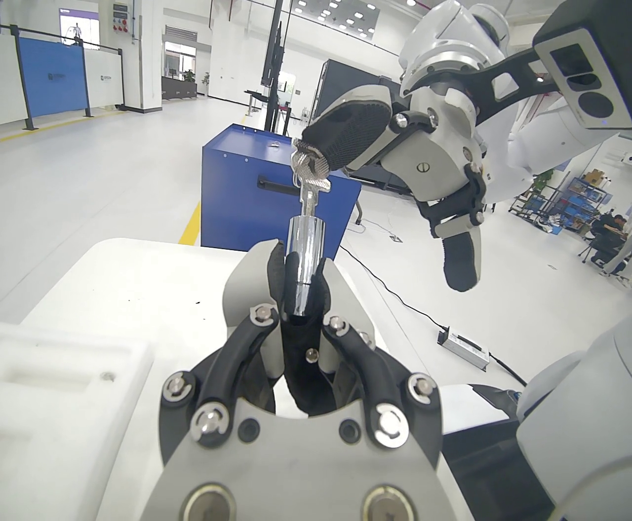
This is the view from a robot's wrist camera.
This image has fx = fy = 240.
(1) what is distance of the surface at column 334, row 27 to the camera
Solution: 5.134 m
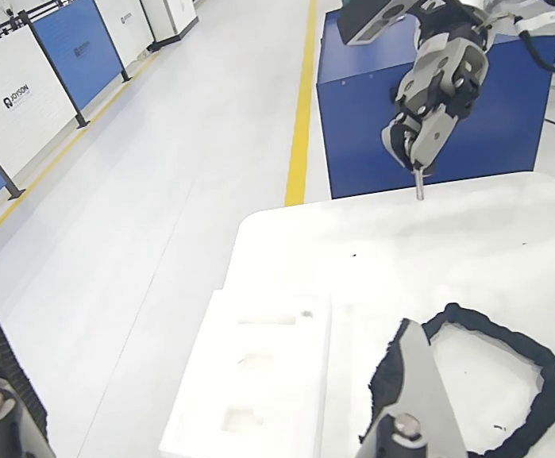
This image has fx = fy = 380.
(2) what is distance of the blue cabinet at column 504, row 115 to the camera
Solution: 0.827 m
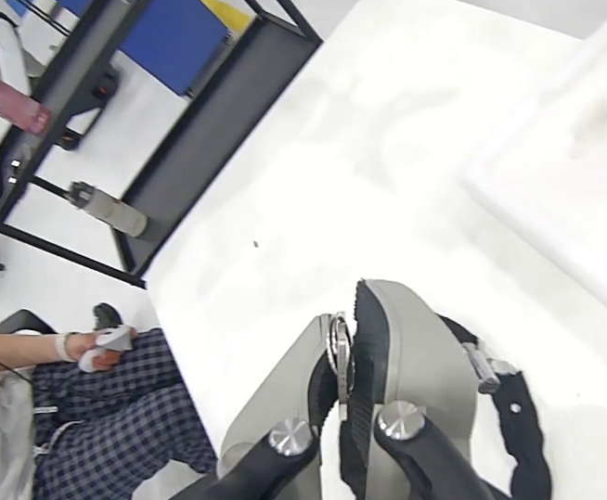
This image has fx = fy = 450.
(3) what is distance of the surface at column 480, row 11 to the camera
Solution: 0.531 m
